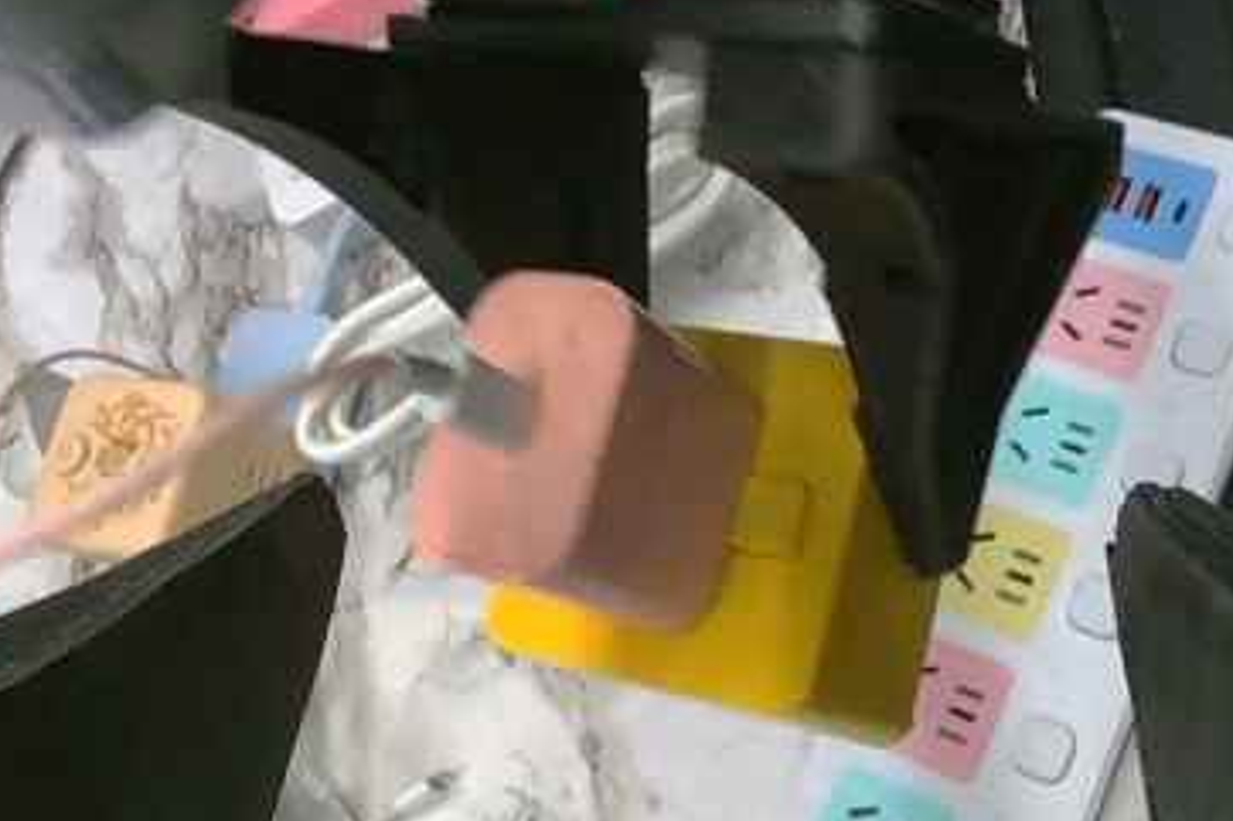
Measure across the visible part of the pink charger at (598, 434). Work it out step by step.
Real span ≈ 3.9 cm
Edge pixels: (551, 592), (636, 308)
Span in pixels = √((636 - 551)² + (592 - 308)²) = 296 px
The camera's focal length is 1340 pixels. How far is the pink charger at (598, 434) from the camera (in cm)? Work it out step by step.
Distance from the camera = focal length · real span / span in pixels = 1340 · 3.9 / 296 = 17.7 cm
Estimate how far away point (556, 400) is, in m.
0.175
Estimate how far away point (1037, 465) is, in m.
0.393
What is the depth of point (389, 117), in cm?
18.9
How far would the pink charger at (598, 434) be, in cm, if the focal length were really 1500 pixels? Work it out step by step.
Distance from the camera = focal length · real span / span in pixels = 1500 · 3.9 / 296 = 19.8 cm
